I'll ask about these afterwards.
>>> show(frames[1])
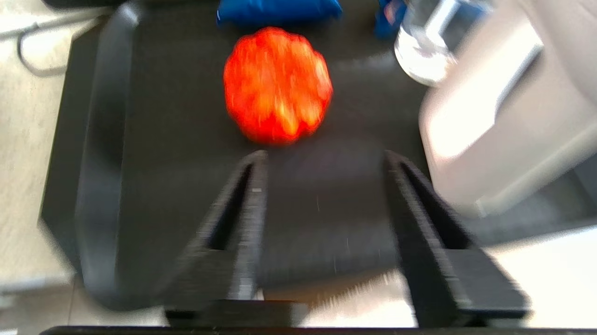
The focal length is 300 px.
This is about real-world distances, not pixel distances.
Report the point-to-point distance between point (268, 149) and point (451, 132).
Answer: About 141 millimeters
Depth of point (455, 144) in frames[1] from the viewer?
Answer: About 214 millimeters
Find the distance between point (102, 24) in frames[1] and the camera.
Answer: About 281 millimeters
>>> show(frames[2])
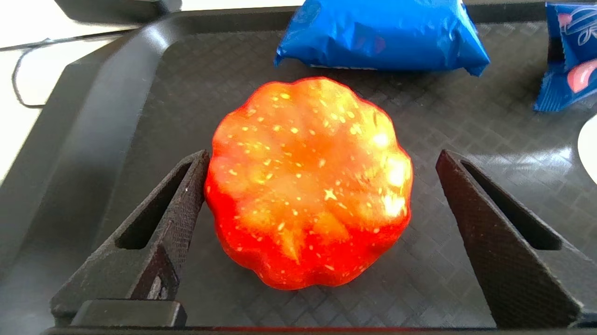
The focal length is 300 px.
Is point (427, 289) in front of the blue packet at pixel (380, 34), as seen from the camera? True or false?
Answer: True
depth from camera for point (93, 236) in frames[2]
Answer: About 159 millimeters
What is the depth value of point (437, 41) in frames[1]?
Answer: About 290 millimeters
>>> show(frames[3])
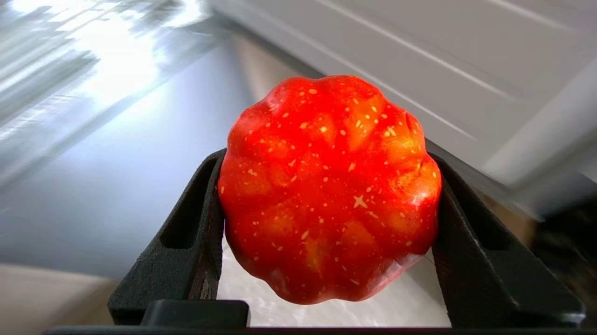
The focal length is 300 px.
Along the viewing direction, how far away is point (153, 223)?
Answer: About 829 millimeters
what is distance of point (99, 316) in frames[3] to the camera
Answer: About 1058 millimeters
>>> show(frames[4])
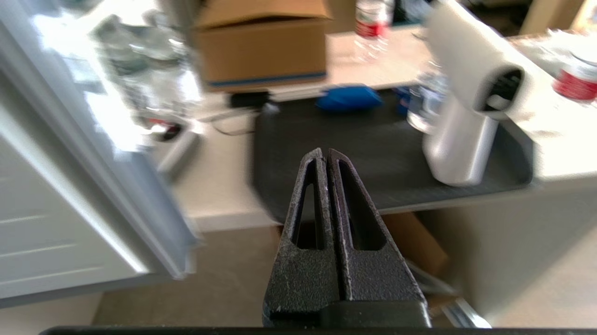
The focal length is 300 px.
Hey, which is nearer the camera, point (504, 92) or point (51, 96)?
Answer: Point (51, 96)
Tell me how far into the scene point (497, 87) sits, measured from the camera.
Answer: About 324 millimeters
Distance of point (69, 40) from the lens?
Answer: About 249 millimeters
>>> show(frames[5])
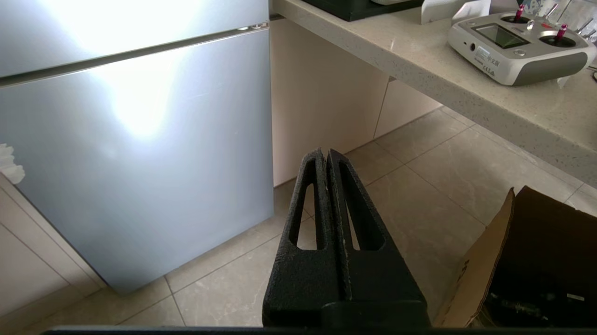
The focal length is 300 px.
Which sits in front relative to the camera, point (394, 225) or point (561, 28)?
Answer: Point (561, 28)
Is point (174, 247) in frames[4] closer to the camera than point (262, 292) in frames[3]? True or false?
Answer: True
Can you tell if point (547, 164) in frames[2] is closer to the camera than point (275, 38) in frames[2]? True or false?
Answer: True
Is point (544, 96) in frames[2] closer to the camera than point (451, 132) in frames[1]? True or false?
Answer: True
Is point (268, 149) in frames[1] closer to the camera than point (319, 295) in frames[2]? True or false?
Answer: False
